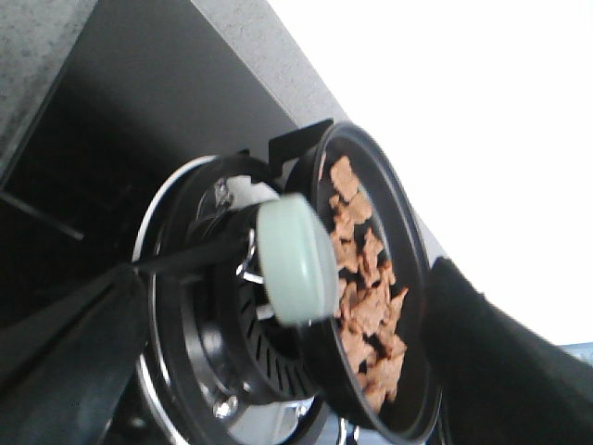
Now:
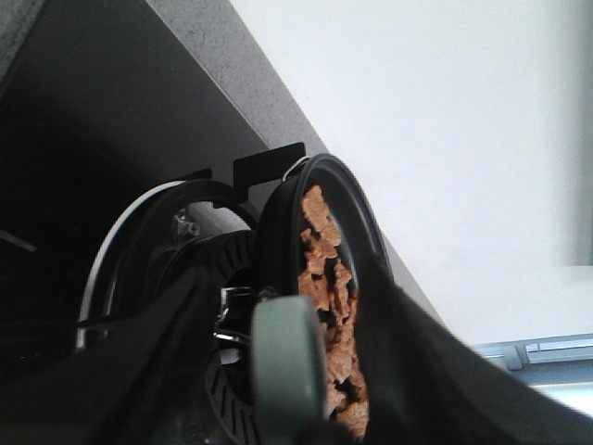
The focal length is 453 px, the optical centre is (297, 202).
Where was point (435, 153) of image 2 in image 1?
[475, 139]
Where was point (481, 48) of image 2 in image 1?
[515, 28]
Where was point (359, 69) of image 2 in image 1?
[392, 56]
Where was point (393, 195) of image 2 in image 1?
[435, 185]
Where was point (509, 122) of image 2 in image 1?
[550, 104]
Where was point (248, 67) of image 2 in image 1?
[284, 59]
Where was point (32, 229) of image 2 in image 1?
[91, 186]
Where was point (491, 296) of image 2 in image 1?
[547, 293]
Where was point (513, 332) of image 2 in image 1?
[574, 333]
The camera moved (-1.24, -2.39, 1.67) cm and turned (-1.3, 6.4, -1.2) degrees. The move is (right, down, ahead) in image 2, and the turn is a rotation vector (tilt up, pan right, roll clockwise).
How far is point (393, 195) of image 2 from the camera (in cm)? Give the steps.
Match in image 1: (435, 185)
Lens distortion: small
Corrected for the turn = (435, 185) rotated by (1.3, -6.4, 1.2) degrees = (382, 178)
Shift in y = 178 - 195 = -17 px
Pixels from centre = 178 - 202 = -24 px
Depth = (focal length × move down - pixels from centre × move ahead) / shift = (453 × (-2.39) - (-24) × 1.67) / (-17) = (-1082.67 - (-40.08)) / (-17) = -1042.59 / (-17) = 61.3 cm
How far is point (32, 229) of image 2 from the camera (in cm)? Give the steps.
Match in image 1: (91, 186)
Lens distortion: small
Corrected for the turn = (91, 186) rotated by (1.3, -6.4, 1.2) degrees = (27, 169)
Shift in y = 169 - 229 = -60 px
Pixels from centre = 169 - 202 = -33 px
Depth = (focal length × move down - pixels from centre × move ahead) / shift = (453 × (-2.39) - (-33) × 1.67) / (-60) = (-1082.67 - (-55.11)) / (-60) = -1027.56 / (-60) = 17.1 cm
